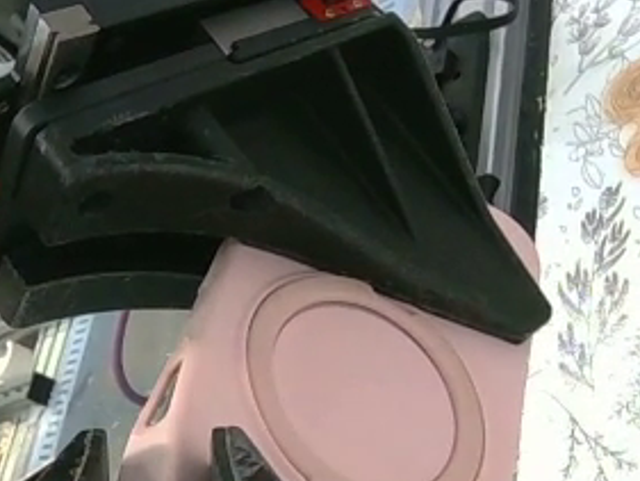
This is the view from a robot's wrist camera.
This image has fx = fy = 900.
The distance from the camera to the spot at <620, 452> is 40.4 centimetres.
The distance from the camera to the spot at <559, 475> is 41.9 centimetres.
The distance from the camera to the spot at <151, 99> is 17.0 centimetres.
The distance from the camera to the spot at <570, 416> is 43.1 centimetres.
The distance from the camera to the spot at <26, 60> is 15.9 centimetres.
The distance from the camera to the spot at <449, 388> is 19.4 centimetres.
